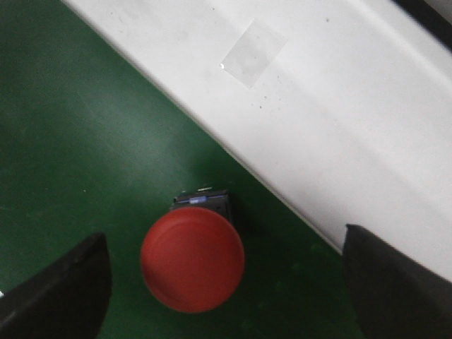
Is the red button @ [192, 250] small enough across to fit a 60 mm opening? Return JSON.
Answer:
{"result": true}
